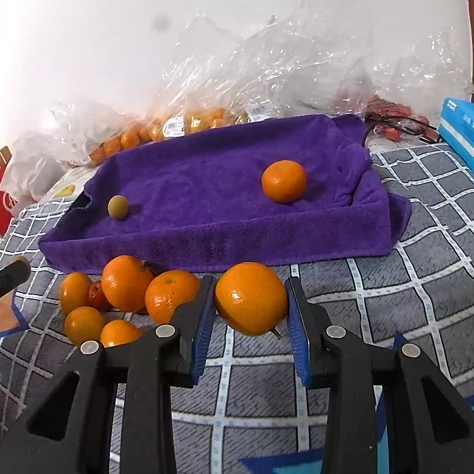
Let me know whether the orange at column 249, row 294 exceeds 20 millimeters in width.
yes
Need depth of the orange at column 249, row 294 from the camera. Use mm.
approximately 98 millimeters
